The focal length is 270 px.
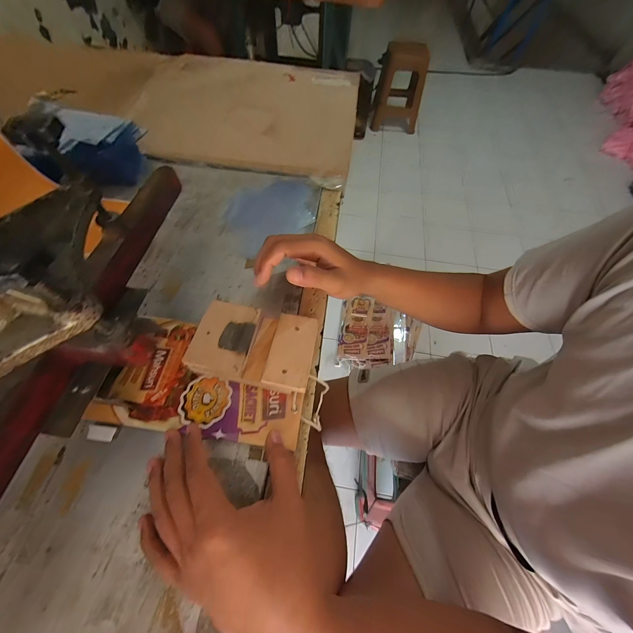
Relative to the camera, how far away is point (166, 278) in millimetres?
367

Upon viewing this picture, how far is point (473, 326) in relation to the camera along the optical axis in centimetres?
44.0

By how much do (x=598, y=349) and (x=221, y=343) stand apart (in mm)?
350

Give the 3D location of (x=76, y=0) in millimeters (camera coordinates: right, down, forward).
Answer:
(-1400, -1840, 1553)

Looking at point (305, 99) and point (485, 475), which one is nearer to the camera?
point (485, 475)

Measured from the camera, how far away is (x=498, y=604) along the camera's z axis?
0.351 meters

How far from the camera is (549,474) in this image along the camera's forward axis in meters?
0.264

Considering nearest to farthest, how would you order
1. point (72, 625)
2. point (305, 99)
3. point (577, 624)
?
point (72, 625) → point (577, 624) → point (305, 99)

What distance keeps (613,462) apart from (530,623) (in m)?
0.307

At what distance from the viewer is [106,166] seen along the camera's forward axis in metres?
0.437

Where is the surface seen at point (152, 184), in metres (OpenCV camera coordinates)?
(-0.203, -0.163, 0.329)

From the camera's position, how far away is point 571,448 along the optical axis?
0.811ft

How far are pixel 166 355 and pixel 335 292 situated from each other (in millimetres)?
209

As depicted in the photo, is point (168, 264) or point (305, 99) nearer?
point (168, 264)

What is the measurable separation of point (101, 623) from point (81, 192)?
351 mm

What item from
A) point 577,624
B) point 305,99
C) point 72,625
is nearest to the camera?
point 72,625

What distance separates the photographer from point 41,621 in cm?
20.6

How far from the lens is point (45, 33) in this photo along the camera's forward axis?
4.606 ft

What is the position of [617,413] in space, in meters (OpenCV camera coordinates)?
(0.241, 0.078, 0.213)

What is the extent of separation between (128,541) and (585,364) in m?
0.433

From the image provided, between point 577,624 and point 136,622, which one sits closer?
point 136,622

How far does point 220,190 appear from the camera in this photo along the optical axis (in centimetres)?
44.6

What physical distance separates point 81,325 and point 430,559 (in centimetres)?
48.6
